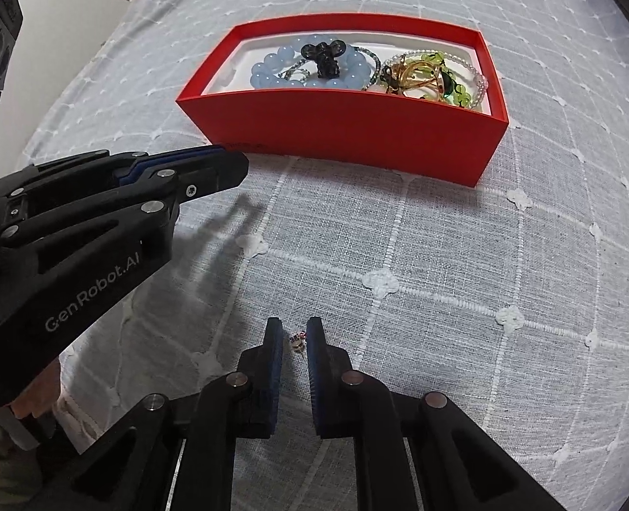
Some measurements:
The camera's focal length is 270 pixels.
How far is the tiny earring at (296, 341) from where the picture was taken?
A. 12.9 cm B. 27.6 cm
A. 12.9 cm
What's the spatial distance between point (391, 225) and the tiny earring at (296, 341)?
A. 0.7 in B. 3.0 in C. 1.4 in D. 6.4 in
B. 3.0 in
